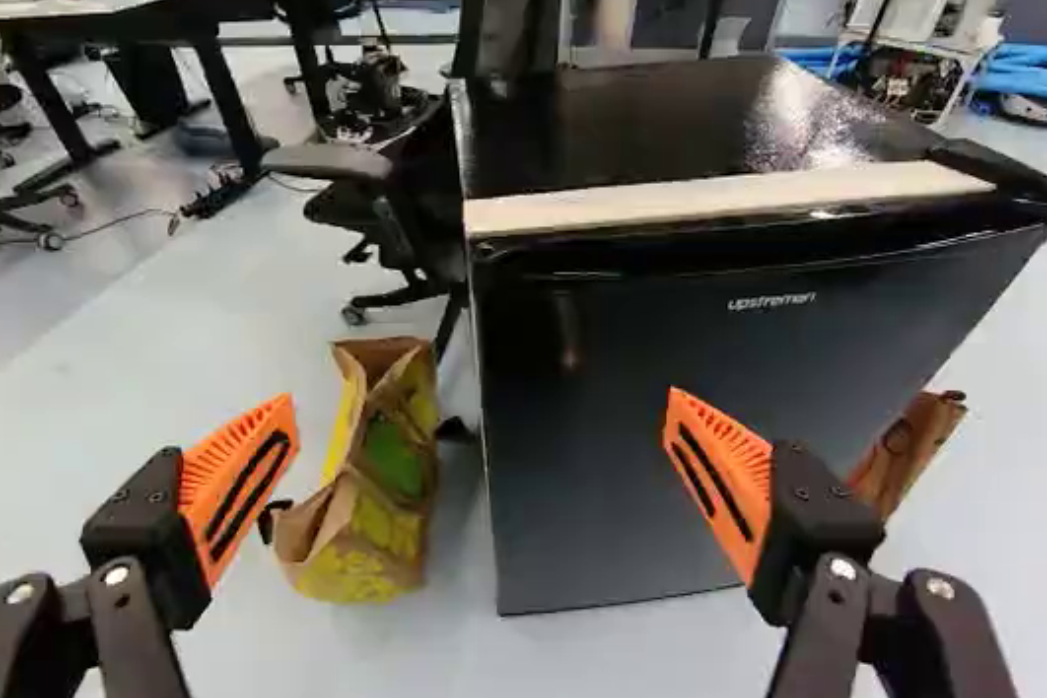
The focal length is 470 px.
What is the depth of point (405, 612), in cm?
85.5
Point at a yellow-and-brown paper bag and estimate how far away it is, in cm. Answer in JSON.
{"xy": [373, 491], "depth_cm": 82.1}
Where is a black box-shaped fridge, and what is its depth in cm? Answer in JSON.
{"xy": [610, 480], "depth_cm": 52.8}
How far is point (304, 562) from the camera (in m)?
0.639
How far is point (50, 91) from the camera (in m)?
2.244
